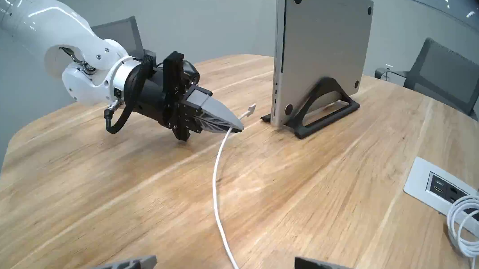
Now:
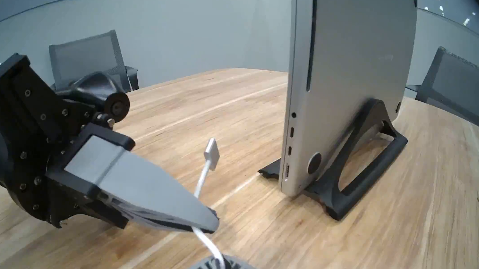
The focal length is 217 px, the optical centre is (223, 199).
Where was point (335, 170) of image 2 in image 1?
[301, 114]
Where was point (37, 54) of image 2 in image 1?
hidden
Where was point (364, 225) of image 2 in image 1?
[315, 141]
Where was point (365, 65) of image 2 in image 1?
[318, 58]
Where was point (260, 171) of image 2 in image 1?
[261, 118]
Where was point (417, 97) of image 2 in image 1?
[405, 82]
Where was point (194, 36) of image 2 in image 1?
[205, 22]
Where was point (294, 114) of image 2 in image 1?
[276, 83]
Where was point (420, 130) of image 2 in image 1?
[376, 100]
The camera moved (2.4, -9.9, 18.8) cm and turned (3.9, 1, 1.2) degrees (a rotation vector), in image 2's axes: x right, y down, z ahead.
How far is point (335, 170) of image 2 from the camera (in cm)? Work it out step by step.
In image 1: (301, 114)
Lens distortion: small
Corrected for the turn = (301, 114) rotated by (-3.9, -1, -1.2) degrees = (293, 130)
Shift in x = 293 − 335 = -42 px
Pixels from centre = 293 − 223 = 70 px
Depth = (focal length × move right − pixels from centre × move ahead) ÷ shift = (217 × 2.4 − 70 × 18.8) ÷ (-42) = (520.8 − 1316) ÷ (-42) = -795.2 ÷ (-42) = 18.9 cm
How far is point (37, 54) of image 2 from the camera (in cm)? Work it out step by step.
In image 1: hidden, so can't triangulate
Estimated depth ≈ 109.2 cm
